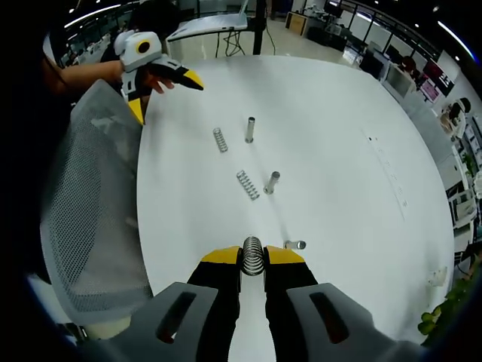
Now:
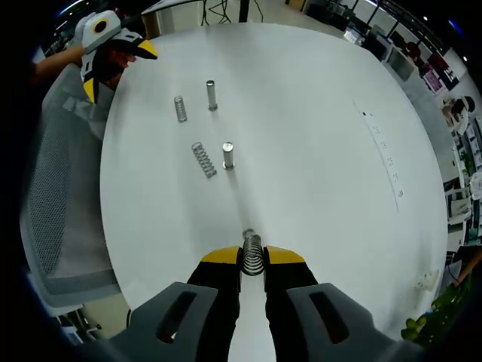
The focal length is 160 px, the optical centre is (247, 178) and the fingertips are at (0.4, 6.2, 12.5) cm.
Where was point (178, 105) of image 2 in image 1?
[217, 135]
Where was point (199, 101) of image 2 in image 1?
[235, 132]
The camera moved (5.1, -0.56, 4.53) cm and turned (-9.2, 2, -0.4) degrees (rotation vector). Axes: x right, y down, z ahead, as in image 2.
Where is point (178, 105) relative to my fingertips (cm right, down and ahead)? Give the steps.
In image 1: (217, 135)
Lens distortion: too large to triangulate
Depth by eye ≈ 23.4 cm
Right of the camera ≈ -11.6 cm
Down from the camera ≈ -12.5 cm
From the fingertips = (right, down, depth) - fingertips = (-11.6, -12.5, 23.4) - (0.4, 6.2, 12.5) = (-12.0, -18.7, 10.9) cm
If I closed now, would that point be between the fingertips? no
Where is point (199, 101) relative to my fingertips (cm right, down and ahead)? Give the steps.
In image 1: (235, 132)
Lens distortion: too large to triangulate
Depth by eye ≈ 24.9 cm
Right of the camera ≈ -8.3 cm
Down from the camera ≈ -13.6 cm
From the fingertips = (right, down, depth) - fingertips = (-8.3, -13.6, 24.9) - (0.4, 6.2, 12.5) = (-8.7, -19.8, 12.4) cm
If I closed now, would that point be between the fingertips? no
